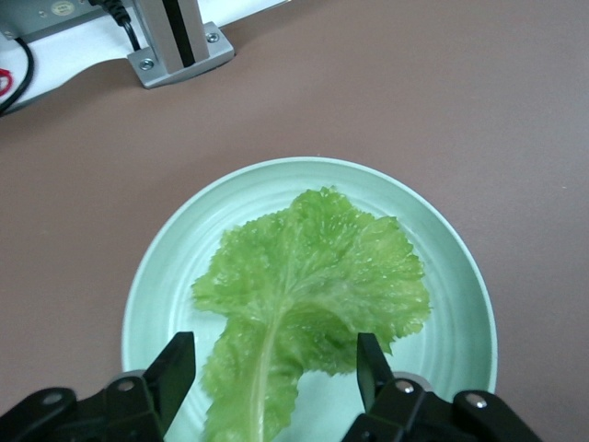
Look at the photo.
How far back from the lens is the spot at column 74, row 197? No need to be exact.
24 cm

Compute the norm of the vector from the spot at column 263, row 347 to the spot at column 53, row 138. No need to be exact.
22 cm

Based on this photo, what's the distance between the lettuce seen at column 313, row 286 and the green plate seen at column 166, row 268? No need to be exact.
9 cm

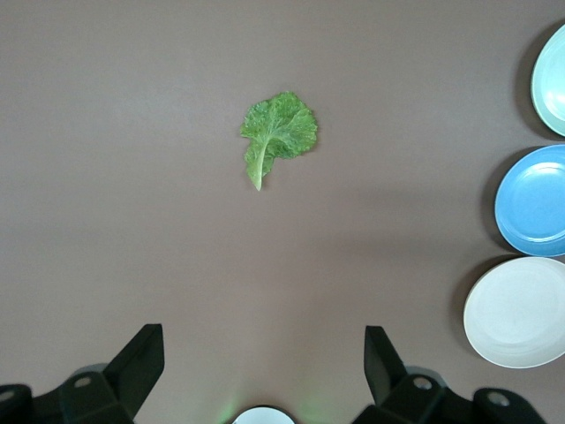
How far back from the lens is the mint plate seen at column 551, row 81? No need to be exact.
56 cm

Compute the norm of the vector from the lettuce seen at column 277, row 135 to the beige plate seen at column 514, row 311. No need to be exact.
56 cm

Based on this photo, what's the distance between the spot at column 360, row 198 and the mint plate seen at column 551, row 81? No need to be exact.
36 cm

